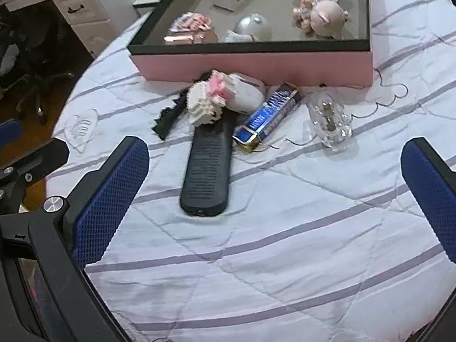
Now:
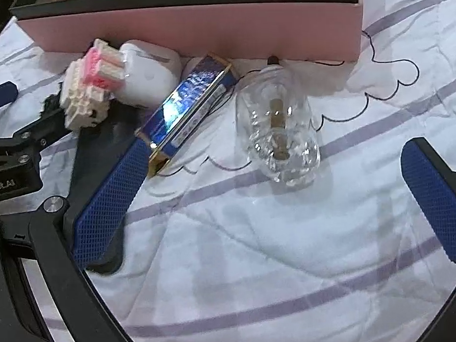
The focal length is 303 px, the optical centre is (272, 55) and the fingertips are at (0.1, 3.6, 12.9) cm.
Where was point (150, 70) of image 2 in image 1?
[249, 90]
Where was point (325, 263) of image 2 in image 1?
[356, 191]
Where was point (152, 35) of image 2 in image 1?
[244, 69]
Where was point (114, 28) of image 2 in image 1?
[218, 64]
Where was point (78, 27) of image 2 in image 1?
[190, 63]
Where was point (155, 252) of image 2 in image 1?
[251, 195]
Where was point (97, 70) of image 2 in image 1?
[222, 87]
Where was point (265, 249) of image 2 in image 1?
[321, 184]
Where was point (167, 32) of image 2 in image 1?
[254, 68]
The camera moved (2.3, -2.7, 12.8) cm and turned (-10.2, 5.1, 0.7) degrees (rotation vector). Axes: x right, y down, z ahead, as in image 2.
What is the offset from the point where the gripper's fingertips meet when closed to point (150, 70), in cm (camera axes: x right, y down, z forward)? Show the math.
In image 1: (249, 90)
Lens distortion: too large to triangulate
Estimated depth ≈ 17.1 cm
Right of the camera ≈ -7.3 cm
Down from the camera ≈ 0.9 cm
Offset = (right, down, depth) - fingertips = (-7.3, 0.9, 17.1) - (0.1, 3.6, 12.9) = (-7.4, -2.7, 4.2) cm
Is that point where the fingertips would close? no
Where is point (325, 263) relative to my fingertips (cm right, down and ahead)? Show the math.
In image 1: (356, 191)
Lens distortion: too large to triangulate
Estimated depth ≈ 11.2 cm
Right of the camera ≈ 2.4 cm
Down from the camera ≈ 9.5 cm
Offset = (right, down, depth) - fingertips = (2.4, 9.5, 11.2) - (0.1, 3.6, 12.9) = (2.3, 5.9, -1.7) cm
Is that point where the fingertips would close? no
